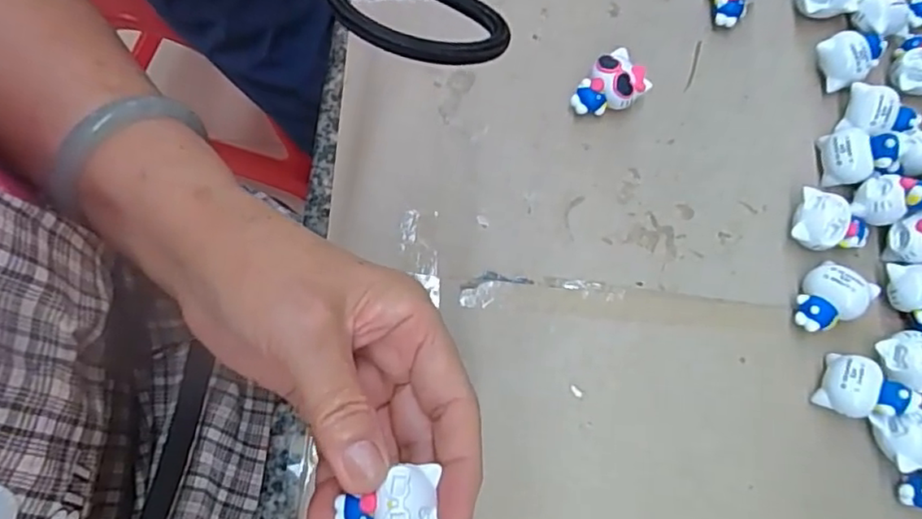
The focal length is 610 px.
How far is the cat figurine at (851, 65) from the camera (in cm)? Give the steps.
Edges: (818, 71), (886, 42)
Actual size: about 3.6 cm
Size in the image = sqrt((886 - 818)^2 + (71 - 42)^2) = 74 px
Distance from the camera = focal length * actual size / size in the image = 610 * 3.6 / 74 = 29.7 cm
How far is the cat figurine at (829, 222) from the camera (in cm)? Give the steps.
Edges: (789, 231), (869, 231)
Actual size: about 3.6 cm
Size in the image = 869 - 789 = 80 px
Distance from the camera = focal length * actual size / size in the image = 610 * 3.6 / 80 = 27.4 cm
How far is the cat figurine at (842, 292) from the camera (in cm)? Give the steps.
Edges: (796, 296), (878, 296)
Actual size: about 3.6 cm
Size in the image = 878 - 796 = 82 px
Distance from the camera = focal length * actual size / size in the image = 610 * 3.6 / 82 = 26.8 cm
